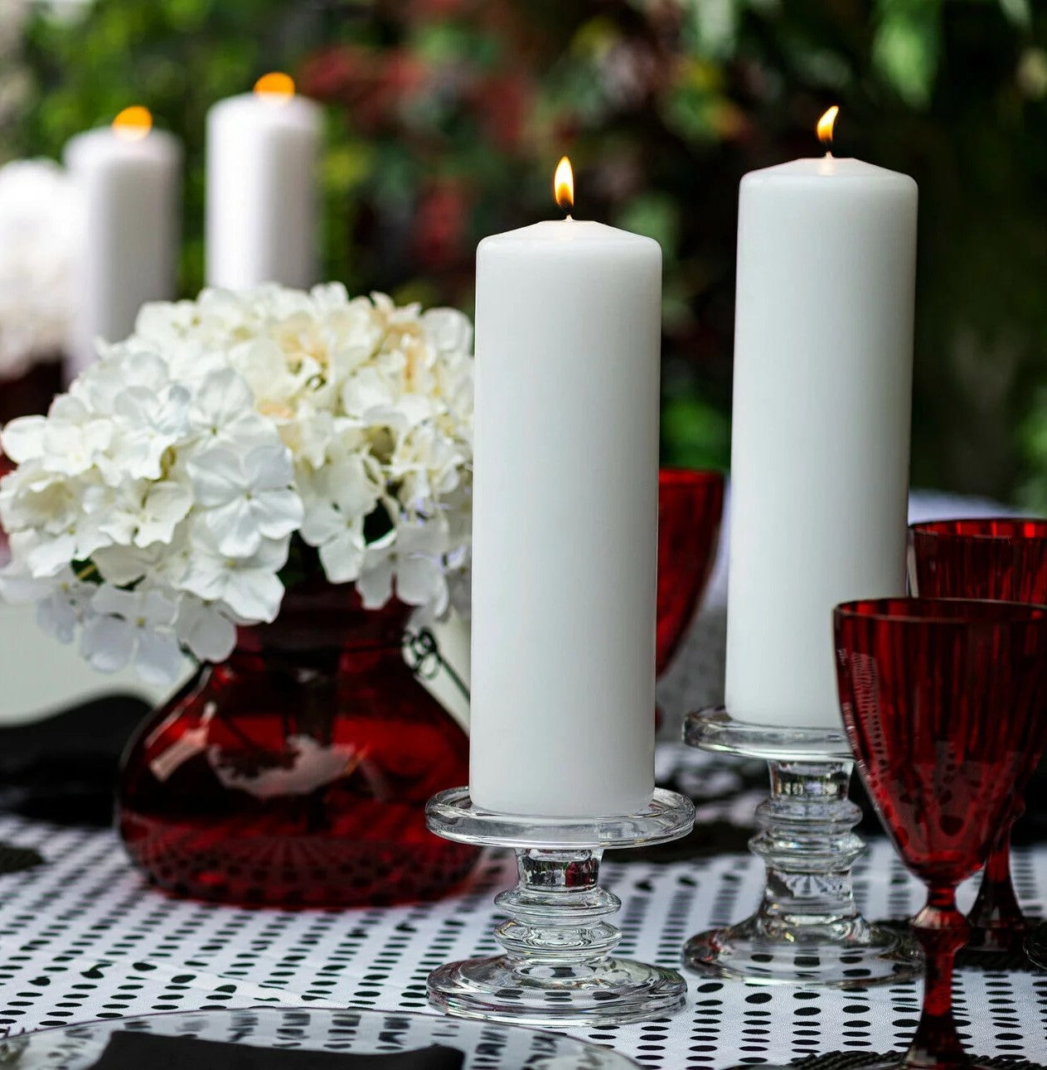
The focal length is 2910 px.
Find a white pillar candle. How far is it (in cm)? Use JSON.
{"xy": [564, 519], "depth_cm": 109.1}
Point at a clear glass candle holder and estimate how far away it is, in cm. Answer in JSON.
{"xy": [558, 920], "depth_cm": 112.8}
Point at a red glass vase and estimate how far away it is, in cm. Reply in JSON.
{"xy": [300, 767], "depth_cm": 127.3}
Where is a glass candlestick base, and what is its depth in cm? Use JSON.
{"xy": [800, 868], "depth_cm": 119.7}
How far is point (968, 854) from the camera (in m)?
1.01
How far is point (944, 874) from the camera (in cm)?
100.9
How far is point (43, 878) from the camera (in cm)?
134.6
